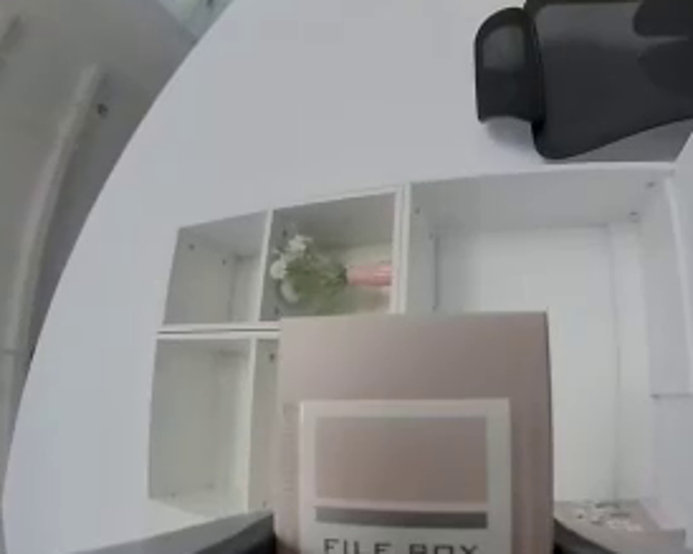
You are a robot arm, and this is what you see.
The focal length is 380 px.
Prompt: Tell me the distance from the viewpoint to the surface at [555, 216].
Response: 81 cm

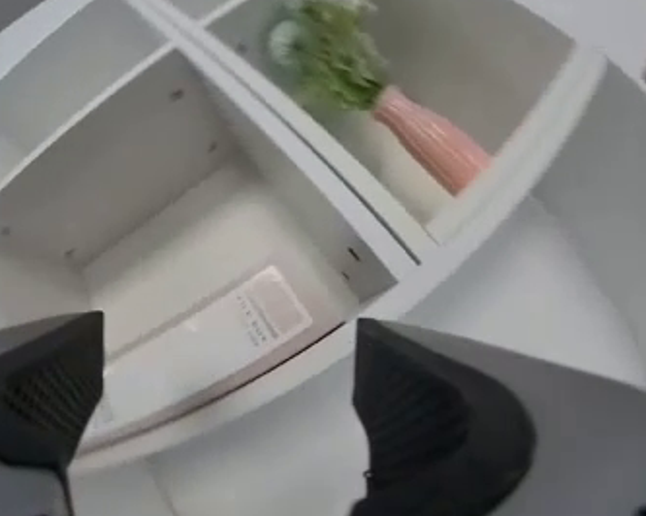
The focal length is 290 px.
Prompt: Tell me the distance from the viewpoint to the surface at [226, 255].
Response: 44 cm

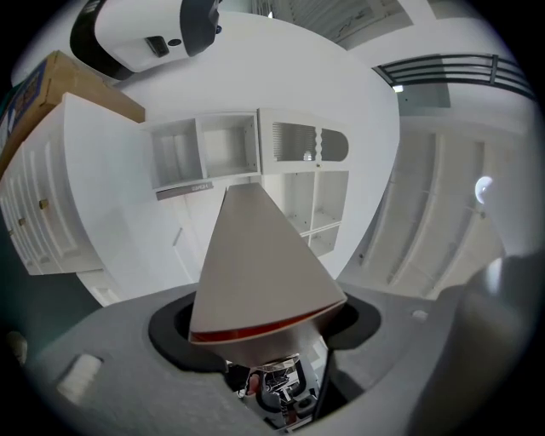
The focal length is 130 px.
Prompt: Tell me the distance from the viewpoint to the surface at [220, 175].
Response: 56 cm

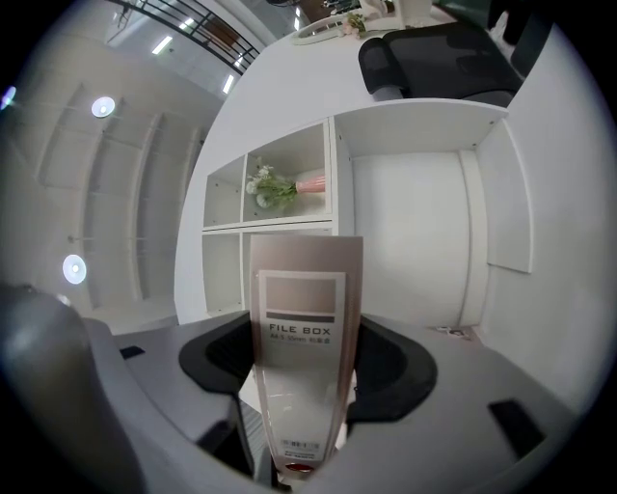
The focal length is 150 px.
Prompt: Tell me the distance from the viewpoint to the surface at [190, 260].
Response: 126 cm

